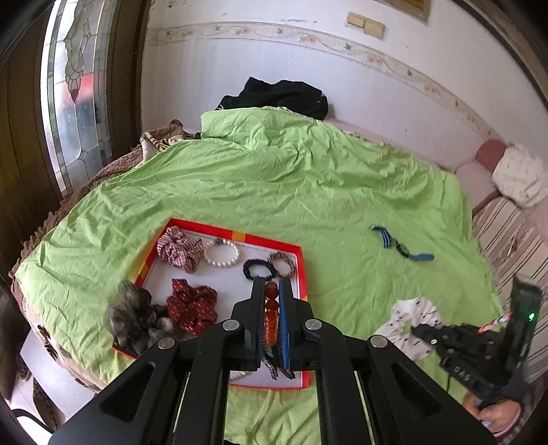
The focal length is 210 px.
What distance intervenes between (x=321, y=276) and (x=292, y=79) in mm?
822

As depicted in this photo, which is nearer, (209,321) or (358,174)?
(209,321)

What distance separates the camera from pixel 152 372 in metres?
0.054

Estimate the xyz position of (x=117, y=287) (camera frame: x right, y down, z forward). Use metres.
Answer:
(-0.246, 0.092, 0.258)

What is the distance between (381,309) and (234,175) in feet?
1.620

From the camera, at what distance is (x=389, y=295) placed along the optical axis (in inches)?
15.40

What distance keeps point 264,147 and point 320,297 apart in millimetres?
476

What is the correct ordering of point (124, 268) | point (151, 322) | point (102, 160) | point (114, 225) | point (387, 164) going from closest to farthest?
1. point (151, 322)
2. point (124, 268)
3. point (114, 225)
4. point (387, 164)
5. point (102, 160)

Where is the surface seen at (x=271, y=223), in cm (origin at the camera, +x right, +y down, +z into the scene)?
(-0.3, -1.1, 47.5)

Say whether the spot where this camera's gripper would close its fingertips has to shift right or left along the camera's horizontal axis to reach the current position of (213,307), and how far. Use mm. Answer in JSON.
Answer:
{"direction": "left", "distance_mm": 86}

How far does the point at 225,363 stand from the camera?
2.61 inches

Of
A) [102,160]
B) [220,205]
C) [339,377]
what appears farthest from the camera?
[102,160]

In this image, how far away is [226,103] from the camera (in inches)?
27.95

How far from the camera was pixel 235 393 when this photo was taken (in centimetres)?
20.7

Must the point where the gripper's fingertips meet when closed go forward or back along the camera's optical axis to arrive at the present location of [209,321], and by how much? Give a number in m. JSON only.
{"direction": "forward", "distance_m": 0.111}

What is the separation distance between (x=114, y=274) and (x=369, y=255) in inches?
20.91

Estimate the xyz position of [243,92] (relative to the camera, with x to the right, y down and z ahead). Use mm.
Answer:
(-116, -535, 700)

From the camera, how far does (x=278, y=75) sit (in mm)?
747

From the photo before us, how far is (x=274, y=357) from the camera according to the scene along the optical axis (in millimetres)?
229

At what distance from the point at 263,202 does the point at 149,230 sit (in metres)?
0.285

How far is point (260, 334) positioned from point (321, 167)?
63.6cm

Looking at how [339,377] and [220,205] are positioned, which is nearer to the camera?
[339,377]

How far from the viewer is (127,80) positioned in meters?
0.658

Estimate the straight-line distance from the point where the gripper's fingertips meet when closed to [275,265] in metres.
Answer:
0.261

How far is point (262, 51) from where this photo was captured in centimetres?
68.0

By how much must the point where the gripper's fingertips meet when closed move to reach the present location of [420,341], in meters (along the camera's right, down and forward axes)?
(0.165, 0.091, 0.035)
